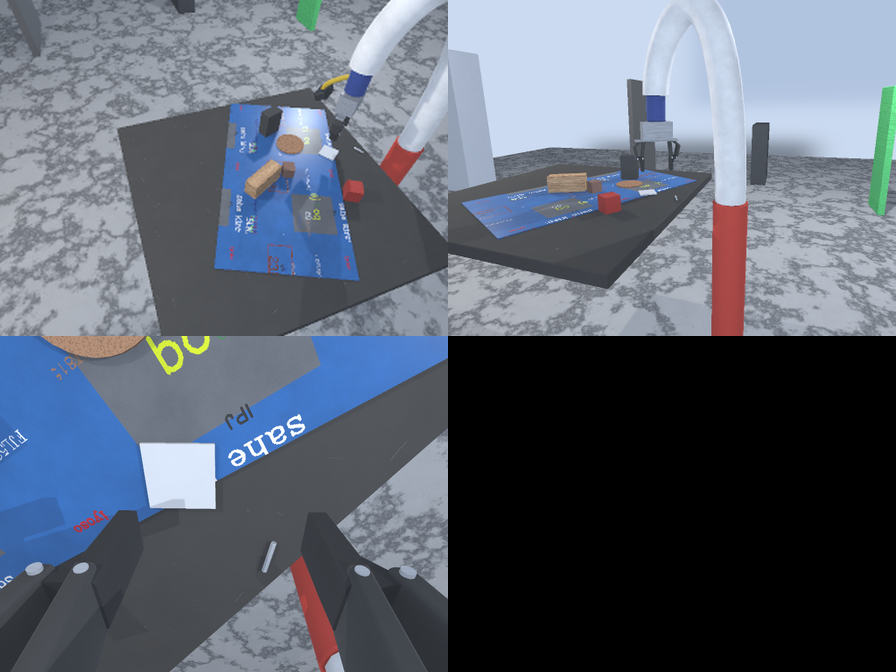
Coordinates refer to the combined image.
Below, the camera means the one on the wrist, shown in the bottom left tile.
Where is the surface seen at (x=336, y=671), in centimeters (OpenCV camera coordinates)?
(11.1, 16.5, 24.9)

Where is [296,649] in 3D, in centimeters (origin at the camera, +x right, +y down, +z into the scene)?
(37.8, 75.8, 132.2)

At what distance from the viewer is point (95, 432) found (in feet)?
0.561

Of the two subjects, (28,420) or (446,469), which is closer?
(28,420)

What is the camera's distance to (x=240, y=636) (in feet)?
4.182

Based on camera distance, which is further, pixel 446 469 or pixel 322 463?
pixel 446 469

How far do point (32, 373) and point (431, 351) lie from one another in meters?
0.234

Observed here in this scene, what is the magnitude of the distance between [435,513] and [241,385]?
104.9 centimetres

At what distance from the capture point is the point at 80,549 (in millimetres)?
223

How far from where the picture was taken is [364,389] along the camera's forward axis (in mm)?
155

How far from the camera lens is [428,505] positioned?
0.880 m

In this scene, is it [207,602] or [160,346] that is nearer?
[160,346]

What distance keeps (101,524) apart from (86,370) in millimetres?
113

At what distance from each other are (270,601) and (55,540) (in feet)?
3.516

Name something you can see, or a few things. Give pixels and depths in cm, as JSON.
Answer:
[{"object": "tile", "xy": [180, 474], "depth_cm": 18.2}]

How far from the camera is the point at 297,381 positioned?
0.153m

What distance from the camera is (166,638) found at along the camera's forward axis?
0.291 m

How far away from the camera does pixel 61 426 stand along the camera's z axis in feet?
0.554
